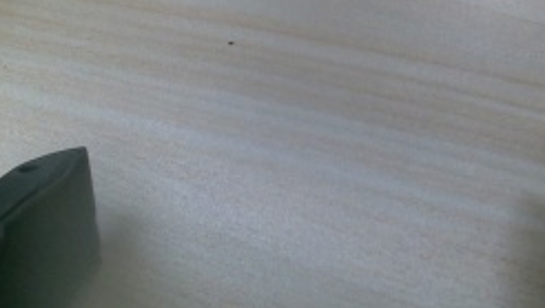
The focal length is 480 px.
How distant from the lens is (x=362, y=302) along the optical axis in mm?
93

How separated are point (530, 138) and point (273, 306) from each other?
6.8 centimetres

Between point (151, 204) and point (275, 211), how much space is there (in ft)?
0.086

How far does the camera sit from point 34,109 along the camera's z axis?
113 mm

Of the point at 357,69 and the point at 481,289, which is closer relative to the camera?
the point at 481,289

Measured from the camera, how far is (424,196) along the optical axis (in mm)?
101

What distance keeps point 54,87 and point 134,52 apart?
0.020 m

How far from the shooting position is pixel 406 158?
0.344 ft

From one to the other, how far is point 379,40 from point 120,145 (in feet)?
0.219

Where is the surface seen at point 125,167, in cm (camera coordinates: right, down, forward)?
(-3.2, 0.3, 10.6)

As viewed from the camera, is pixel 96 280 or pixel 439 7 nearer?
pixel 96 280

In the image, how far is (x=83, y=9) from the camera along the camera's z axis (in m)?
0.125

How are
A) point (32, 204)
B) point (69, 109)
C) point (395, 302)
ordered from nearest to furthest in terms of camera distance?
point (32, 204) → point (395, 302) → point (69, 109)

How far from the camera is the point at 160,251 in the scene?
0.322ft

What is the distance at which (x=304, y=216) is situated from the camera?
0.329 feet

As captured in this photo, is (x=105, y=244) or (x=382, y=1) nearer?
(x=105, y=244)

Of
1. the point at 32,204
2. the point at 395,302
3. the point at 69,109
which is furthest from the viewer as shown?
the point at 69,109

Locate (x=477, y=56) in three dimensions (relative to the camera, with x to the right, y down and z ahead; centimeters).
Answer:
(5.0, -2.4, 11.6)

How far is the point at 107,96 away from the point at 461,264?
0.283ft

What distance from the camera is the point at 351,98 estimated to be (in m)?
0.112

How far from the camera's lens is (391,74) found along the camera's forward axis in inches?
4.50

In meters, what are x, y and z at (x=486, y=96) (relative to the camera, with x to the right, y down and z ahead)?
(0.050, -0.014, 0.111)
